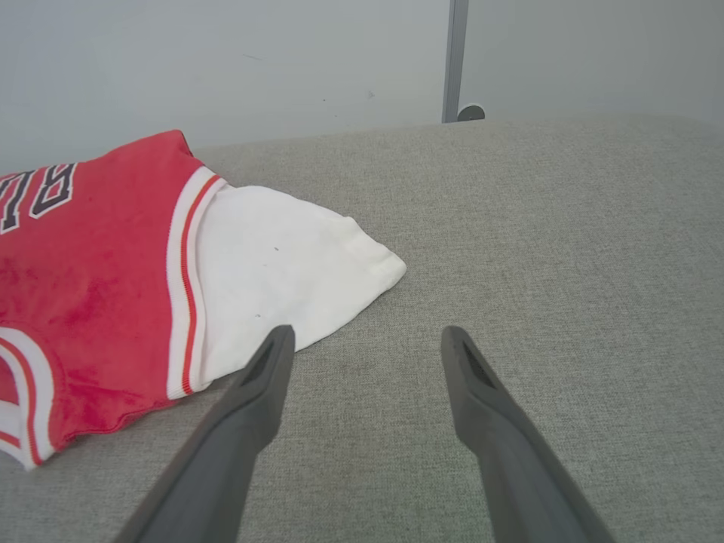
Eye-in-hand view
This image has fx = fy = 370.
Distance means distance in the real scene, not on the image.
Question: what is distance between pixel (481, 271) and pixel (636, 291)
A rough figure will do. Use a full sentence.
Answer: The distance from pixel (481, 271) to pixel (636, 291) is 9 cm.

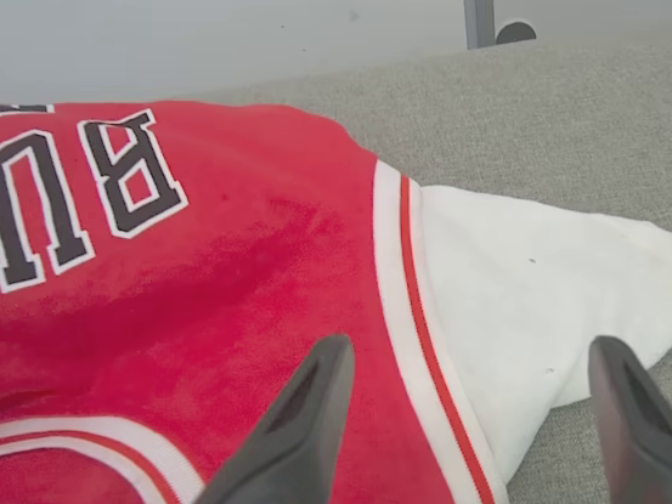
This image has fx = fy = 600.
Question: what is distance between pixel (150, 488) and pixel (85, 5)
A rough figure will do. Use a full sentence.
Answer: The distance from pixel (150, 488) to pixel (85, 5) is 49 cm.

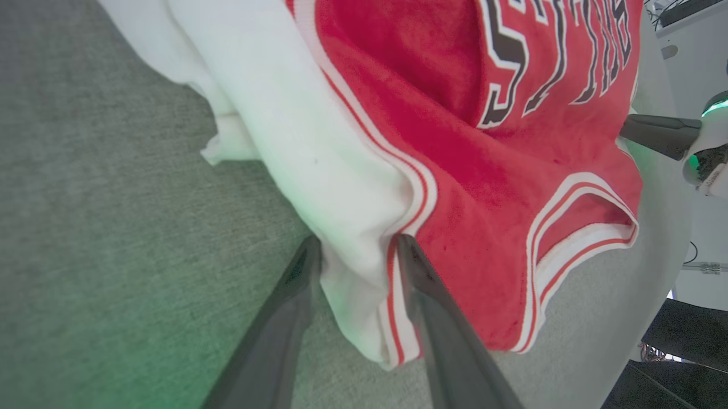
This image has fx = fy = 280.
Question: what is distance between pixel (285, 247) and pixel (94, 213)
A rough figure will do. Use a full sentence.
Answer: The distance from pixel (285, 247) to pixel (94, 213) is 5 cm.

